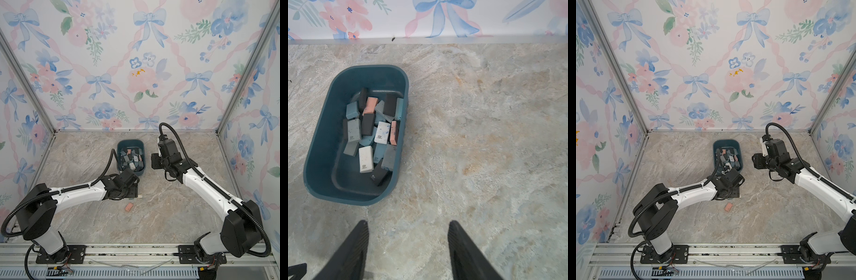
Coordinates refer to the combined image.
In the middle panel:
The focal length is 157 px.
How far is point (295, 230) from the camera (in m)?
0.30
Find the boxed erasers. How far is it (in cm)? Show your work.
Location: (366, 158)
Endpoints: (365, 146), (367, 172)
Span in the image = √((367 − 365)² + (172 − 146)²) = 26 px
Actual span ≈ 4.7 cm
Distance = focal length × actual span ÷ span in the image = 157 × 4.7 ÷ 26 = 28.4 cm
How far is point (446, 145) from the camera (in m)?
0.31
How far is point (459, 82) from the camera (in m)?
0.35
